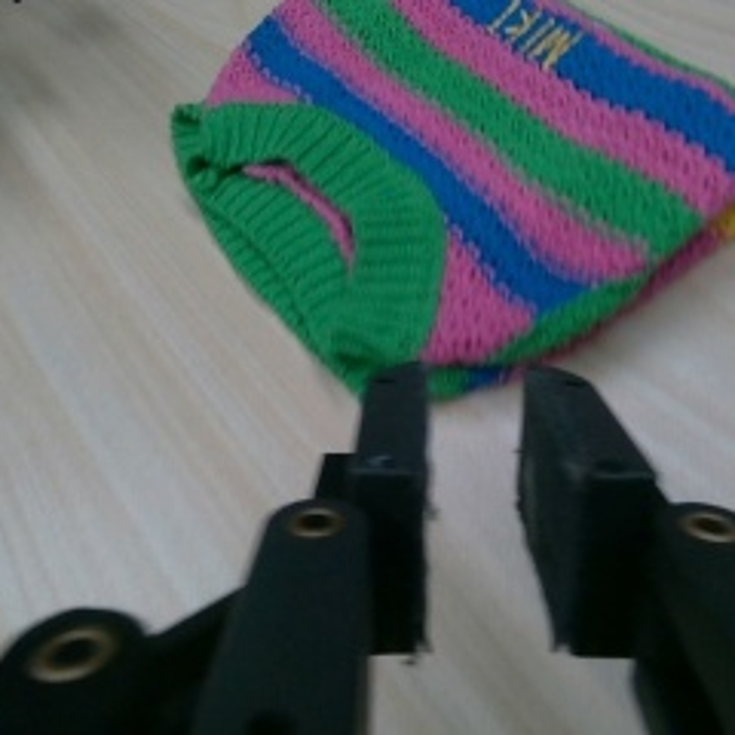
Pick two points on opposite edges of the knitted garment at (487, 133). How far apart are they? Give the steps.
True size ≈ 13.0 cm
Edges: (257, 290), (630, 37)
Apparent size = √((630 - 257)² + (290 - 37)²) = 451 px
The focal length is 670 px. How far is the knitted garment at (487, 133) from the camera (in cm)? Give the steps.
Distance from the camera = focal length × true size / apparent size = 670 × 13.0 / 451 = 19.3 cm
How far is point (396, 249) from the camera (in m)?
0.177
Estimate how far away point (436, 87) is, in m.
0.202
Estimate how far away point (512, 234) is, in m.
0.170
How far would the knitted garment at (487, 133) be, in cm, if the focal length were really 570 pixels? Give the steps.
Distance from the camera = focal length × true size / apparent size = 570 × 13.0 / 451 = 16.4 cm
